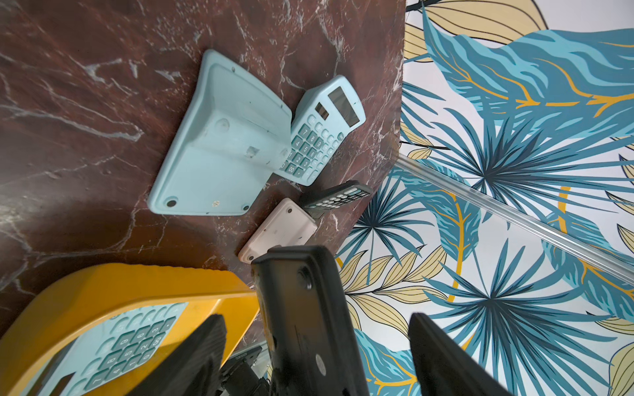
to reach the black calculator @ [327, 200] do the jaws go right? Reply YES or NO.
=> YES
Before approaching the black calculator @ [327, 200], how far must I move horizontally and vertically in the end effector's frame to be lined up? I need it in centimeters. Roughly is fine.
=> To center the black calculator @ [327, 200] on the tool axis, the gripper moves 2 centimeters to the right and 9 centimeters down.
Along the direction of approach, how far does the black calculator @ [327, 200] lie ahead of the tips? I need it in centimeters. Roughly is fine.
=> Only counting the approach direction, the black calculator @ [327, 200] is forward of the fingertip plane by 29 centimeters.
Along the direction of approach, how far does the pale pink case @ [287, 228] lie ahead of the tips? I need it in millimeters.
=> Along where the gripper points, the separation between its tips and the pale pink case @ [287, 228] is 254 millimeters.
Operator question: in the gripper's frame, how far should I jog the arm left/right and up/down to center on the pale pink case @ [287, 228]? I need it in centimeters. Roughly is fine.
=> The sideways and vertical offset from the gripper's axis to the pale pink case @ [287, 228] is 5 centimeters to the left and 13 centimeters down.
